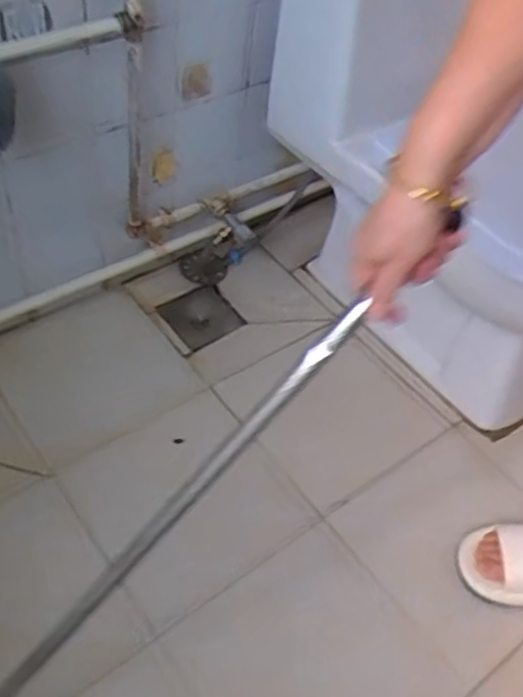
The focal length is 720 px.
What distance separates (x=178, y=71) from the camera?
1.134 meters

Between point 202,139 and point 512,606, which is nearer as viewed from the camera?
point 512,606

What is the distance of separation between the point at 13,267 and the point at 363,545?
72.4 cm

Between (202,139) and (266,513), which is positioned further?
(202,139)

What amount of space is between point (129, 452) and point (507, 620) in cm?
62.3

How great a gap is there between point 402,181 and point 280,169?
95.4 cm

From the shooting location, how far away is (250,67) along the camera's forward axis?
4.097 ft

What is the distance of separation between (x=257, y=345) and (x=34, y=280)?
41.7 centimetres

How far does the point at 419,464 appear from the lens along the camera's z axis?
3.972ft

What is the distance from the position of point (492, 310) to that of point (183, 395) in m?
0.534

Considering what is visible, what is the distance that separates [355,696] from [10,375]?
0.739 m

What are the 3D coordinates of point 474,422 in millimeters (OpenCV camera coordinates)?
(369, 127, 1272)

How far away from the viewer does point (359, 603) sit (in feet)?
3.533

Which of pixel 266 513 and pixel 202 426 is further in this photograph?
pixel 202 426

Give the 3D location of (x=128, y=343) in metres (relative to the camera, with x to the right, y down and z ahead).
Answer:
(-0.244, -0.010, 1.324)

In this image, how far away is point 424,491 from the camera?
3.921 feet

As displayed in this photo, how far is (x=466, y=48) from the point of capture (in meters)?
0.469

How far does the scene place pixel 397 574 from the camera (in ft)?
3.657

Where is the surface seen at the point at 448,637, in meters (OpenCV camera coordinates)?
(0.265, 0.409, 1.055)

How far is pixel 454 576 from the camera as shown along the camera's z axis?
111.8 centimetres

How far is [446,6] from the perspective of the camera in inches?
45.28
